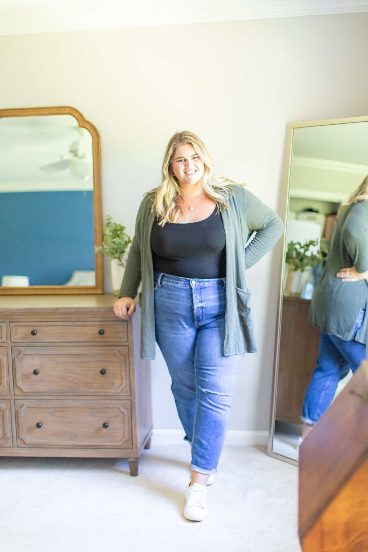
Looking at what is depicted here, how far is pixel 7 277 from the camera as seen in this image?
2.45 metres

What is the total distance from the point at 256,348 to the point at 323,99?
1413 mm

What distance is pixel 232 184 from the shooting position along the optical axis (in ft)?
6.06

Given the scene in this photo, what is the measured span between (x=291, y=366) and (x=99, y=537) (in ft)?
4.00

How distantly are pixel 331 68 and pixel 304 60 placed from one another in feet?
0.49

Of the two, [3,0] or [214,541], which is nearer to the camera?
[214,541]

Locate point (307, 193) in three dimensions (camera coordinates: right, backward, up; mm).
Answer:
(638, -2109, 425)

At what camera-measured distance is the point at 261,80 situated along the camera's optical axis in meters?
2.24

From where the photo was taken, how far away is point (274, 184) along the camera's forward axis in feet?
7.43

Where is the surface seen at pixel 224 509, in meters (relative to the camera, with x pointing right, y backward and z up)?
(0.18, -1.77, -1.02)

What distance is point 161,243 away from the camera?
176 cm

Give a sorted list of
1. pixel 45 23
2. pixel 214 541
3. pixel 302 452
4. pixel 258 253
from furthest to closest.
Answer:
pixel 45 23 → pixel 258 253 → pixel 214 541 → pixel 302 452

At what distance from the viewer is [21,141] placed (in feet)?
7.84

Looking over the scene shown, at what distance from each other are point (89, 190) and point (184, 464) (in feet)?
5.28

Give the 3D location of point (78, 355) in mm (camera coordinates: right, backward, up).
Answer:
(-529, -2045, -401)

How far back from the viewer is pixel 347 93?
220cm

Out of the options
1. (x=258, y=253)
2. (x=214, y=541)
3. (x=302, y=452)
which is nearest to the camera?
(x=302, y=452)

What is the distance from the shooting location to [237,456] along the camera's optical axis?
2.25m

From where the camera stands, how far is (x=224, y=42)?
224 centimetres

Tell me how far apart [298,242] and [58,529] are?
1.72 meters

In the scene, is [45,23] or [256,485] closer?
[256,485]

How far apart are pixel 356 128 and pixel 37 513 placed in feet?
7.63
